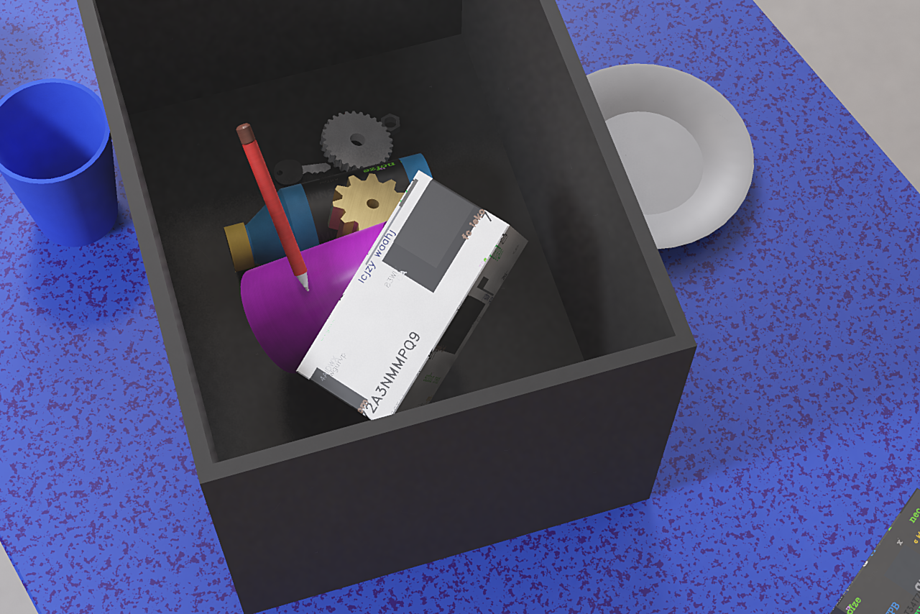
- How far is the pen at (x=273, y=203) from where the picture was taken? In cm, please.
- Depth: 98.9 centimeters.
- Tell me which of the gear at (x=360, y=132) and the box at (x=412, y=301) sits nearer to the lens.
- Looks like the box.
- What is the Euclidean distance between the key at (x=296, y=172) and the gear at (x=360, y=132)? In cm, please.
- It comes to 5.2 centimeters.
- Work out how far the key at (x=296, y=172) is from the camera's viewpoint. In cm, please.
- 116.6 centimeters from the camera.
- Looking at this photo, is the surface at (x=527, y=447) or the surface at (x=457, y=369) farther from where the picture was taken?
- Looks like the surface at (x=457, y=369).
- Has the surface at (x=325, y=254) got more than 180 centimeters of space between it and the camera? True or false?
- false
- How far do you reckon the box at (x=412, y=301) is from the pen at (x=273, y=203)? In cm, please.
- Just about 11.9 centimeters.
